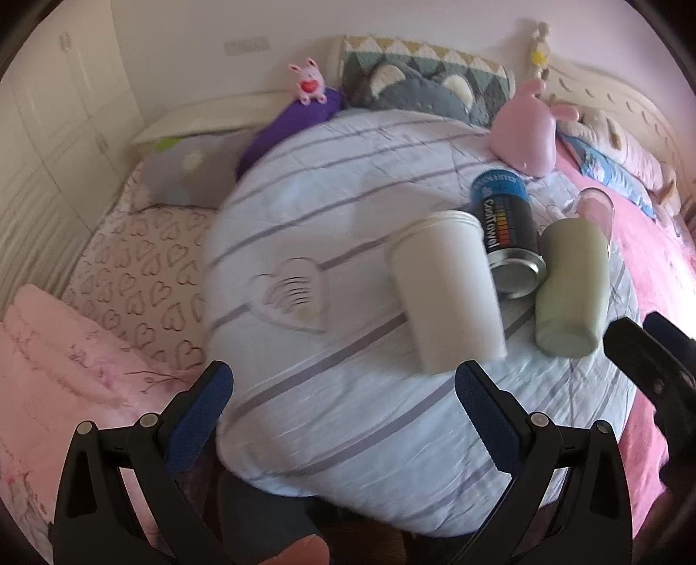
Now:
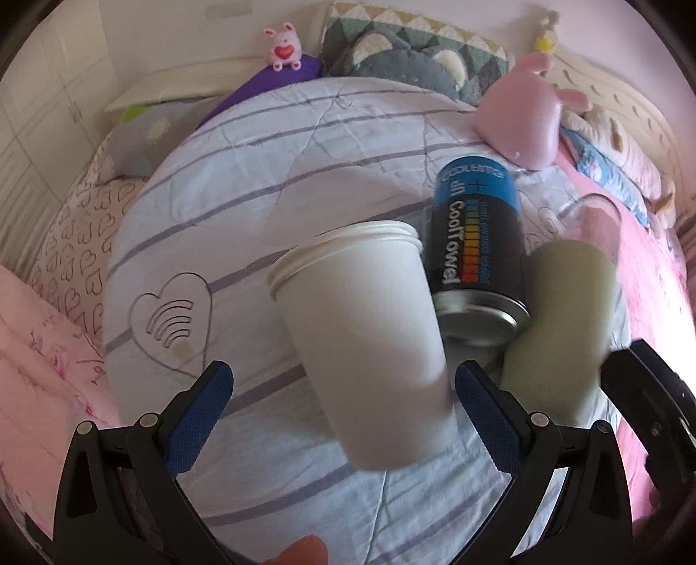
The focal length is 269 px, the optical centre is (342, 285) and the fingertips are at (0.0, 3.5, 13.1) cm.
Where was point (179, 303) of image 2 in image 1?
[295, 279]
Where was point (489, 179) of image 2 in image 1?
[507, 184]
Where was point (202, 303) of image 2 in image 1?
[316, 278]
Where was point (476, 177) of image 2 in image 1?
[498, 183]
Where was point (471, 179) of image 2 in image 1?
[495, 184]
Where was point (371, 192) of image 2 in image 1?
[425, 200]
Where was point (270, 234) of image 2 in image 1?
[358, 231]
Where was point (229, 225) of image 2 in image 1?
[323, 225]
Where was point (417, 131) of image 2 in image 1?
[447, 153]
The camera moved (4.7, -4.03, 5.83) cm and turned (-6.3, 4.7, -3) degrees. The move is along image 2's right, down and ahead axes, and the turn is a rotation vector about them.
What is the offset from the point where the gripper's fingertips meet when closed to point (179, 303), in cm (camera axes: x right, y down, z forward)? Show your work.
Match in image 1: (295, 279)
Lens distortion: too large to triangulate
Estimated depth ≈ 14.2 cm
Right of the camera ≈ -9.9 cm
Down from the camera ≈ 1.1 cm
Offset = (right, down, depth) − fingertips = (-9.9, 1.1, 14.2) − (0.0, 3.5, 13.1) = (-9.9, -2.4, 1.1) cm
Would the fingertips close on that exact spot? no
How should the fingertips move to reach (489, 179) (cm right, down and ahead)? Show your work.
Match in image 1: (507, 184)
Lens distortion: too large to triangulate
Estimated depth ≈ 13.7 cm
Right of the camera ≈ 9.0 cm
Down from the camera ≈ -6.5 cm
Offset = (right, down, depth) − fingertips = (9.0, -6.5, 13.7) − (0.0, 3.5, 13.1) = (9.0, -10.0, 0.6) cm
Would the fingertips close on that exact spot? no
